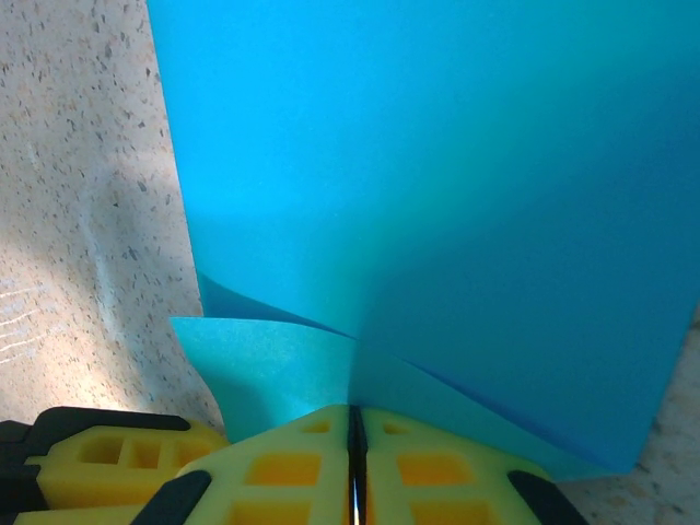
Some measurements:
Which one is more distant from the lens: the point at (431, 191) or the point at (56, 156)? I think the point at (56, 156).
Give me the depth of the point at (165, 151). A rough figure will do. Estimated at 4 inches.
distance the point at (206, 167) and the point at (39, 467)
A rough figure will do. That's roughly 3 inches.
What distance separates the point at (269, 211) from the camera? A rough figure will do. Roughly 3 inches.
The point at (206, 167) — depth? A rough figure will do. Depth: 4 inches.
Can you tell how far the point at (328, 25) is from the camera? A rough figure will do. The camera is 3 inches from the point at (328, 25).
